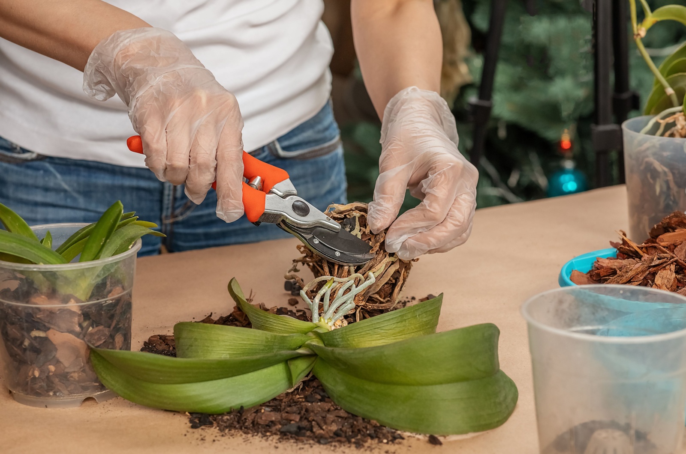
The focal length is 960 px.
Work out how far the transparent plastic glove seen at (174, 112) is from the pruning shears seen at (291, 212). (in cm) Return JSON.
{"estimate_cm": 11.3}
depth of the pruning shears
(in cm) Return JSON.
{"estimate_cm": 70.9}
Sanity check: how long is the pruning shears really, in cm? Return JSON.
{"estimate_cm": 19.9}
